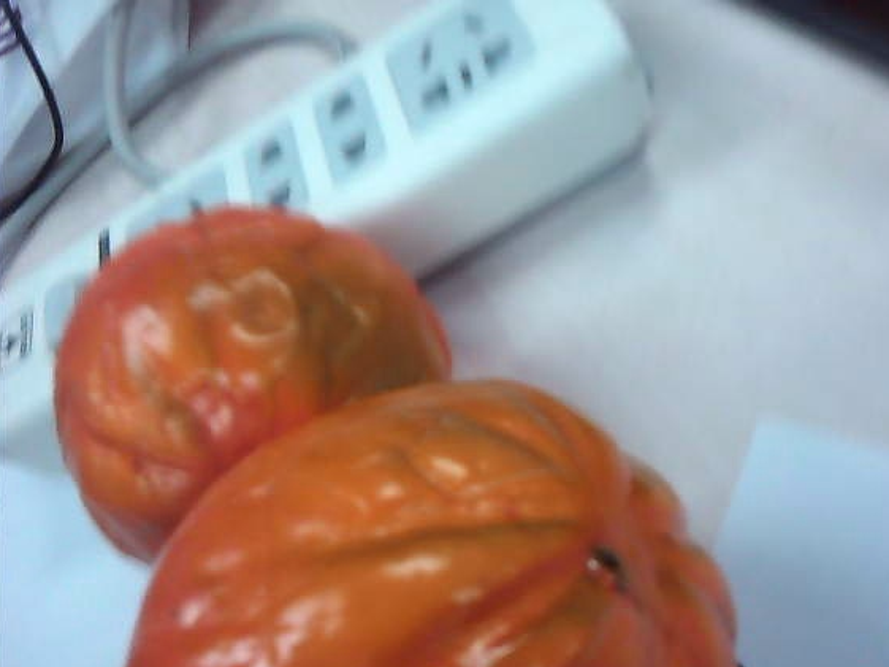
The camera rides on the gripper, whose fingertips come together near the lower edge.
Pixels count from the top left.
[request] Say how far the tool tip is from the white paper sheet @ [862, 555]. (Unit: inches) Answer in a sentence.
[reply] The white paper sheet @ [862, 555] lies roughly 3.2 in from the fingertips.
